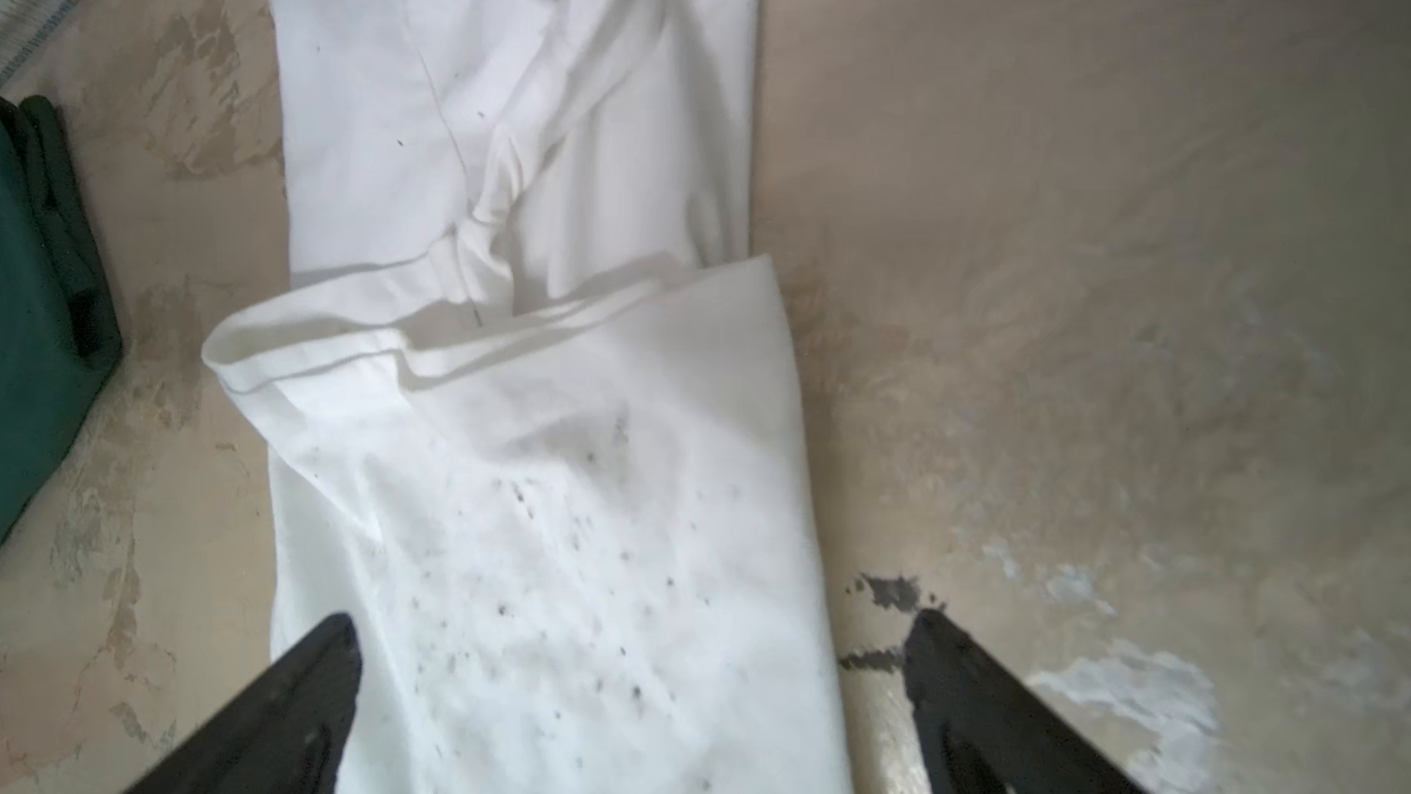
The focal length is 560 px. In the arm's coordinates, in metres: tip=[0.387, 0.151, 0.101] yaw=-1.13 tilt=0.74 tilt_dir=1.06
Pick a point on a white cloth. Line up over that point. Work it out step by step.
White cloth: pixel (515, 390)
Going straight down, the gripper lands at: (733, 567)
Error right in the picture ≈ -0.068 m
Error up in the picture ≈ 0.044 m
Picture right, in the arm's axes = (cos(yaw), sin(yaw)) = (cos(-1.13), sin(-1.13)) = (0.427, -0.904)
Picture up, in the arm's axes = (-sin(yaw), cos(yaw)) = (0.904, 0.427)
Move = error right × picture right + error up × picture up = -0.068 × (0.427, -0.904) + 0.044 × (0.904, 0.427) = (0.011, 0.080) m
Goal = tip + move = (0.387, 0.151) + (0.011, 0.080) = (0.398, 0.231) m
Distance to move = √(0.011² + 0.080²) = 0.081 m
Lined up already (within 0.02 m)? 0.081 ≥ 0.02, so no
